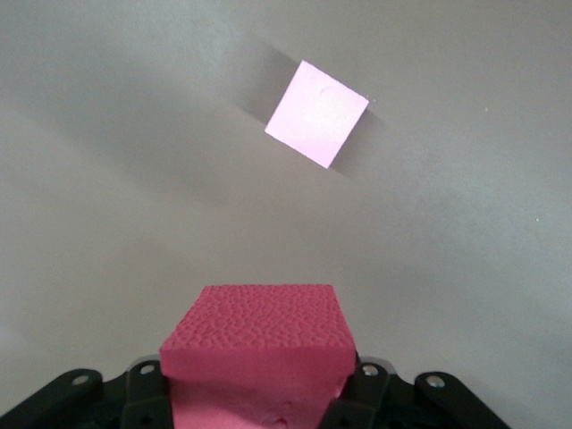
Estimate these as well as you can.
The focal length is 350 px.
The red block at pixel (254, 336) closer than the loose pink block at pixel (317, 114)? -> Yes.
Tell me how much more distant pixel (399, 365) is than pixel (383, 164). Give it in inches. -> 3.2 inches.
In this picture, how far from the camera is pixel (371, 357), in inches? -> 16.6 inches.
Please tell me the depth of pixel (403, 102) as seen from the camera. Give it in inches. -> 12.8 inches.
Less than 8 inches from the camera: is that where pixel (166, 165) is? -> No.
